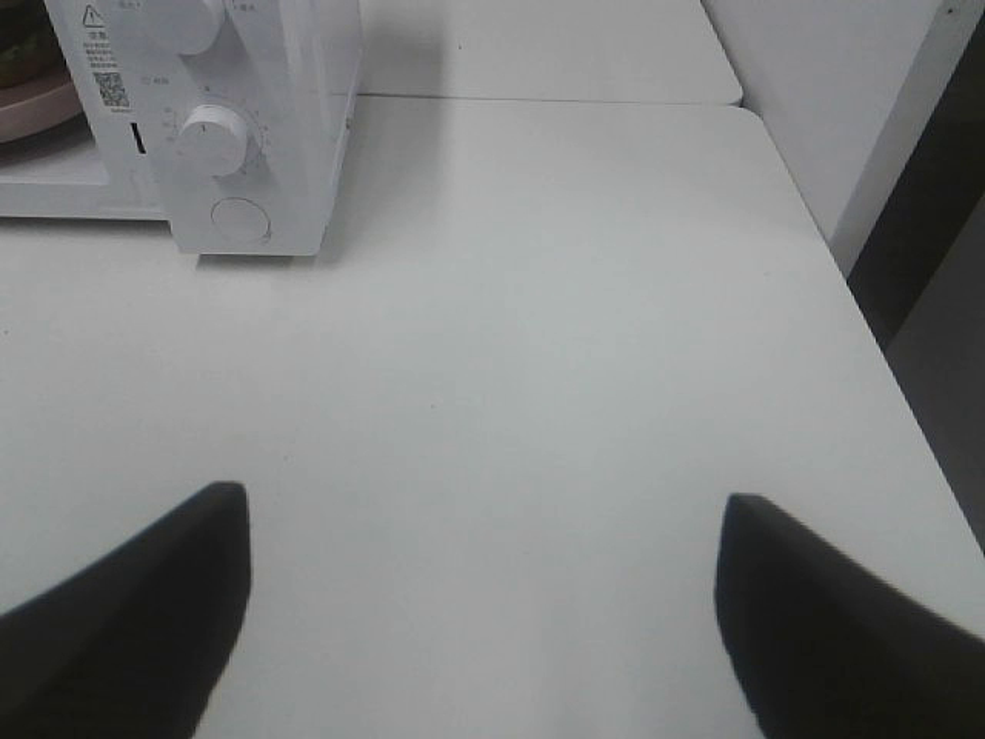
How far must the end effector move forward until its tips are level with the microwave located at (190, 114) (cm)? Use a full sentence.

The gripper's remaining advance to be level with the microwave located at (190, 114) is 36 centimeters.

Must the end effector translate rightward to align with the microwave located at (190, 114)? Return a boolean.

False

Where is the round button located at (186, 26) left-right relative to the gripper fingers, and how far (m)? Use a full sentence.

The sideways correction needed to align the end effector with the round button located at (186, 26) is 0.15 meters left.

